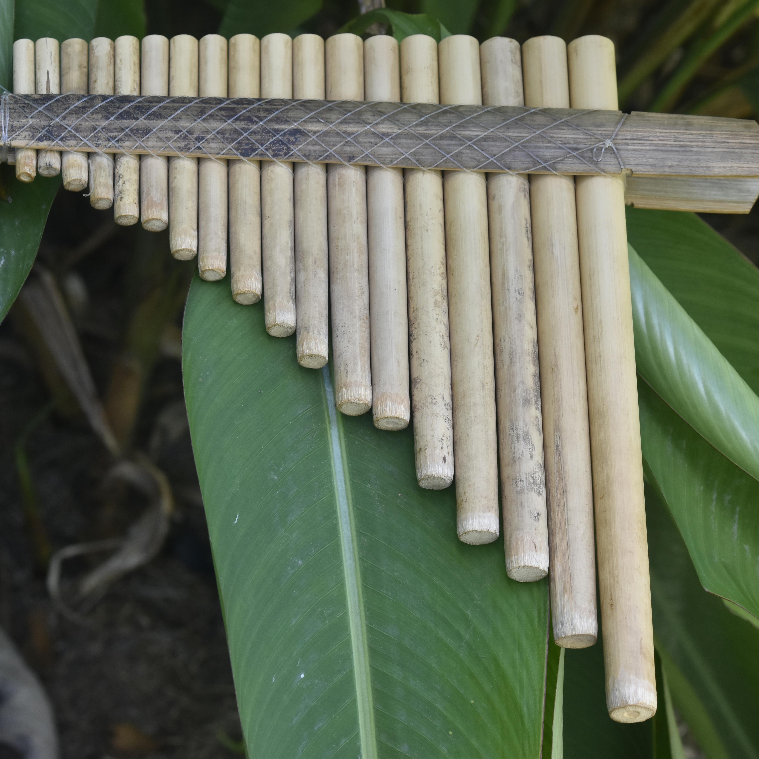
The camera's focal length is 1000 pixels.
the bamboo pipe near (612, 411) width estimate = 1.9 cm
the bamboo pipe near (612, 411) long side = 28.4 cm
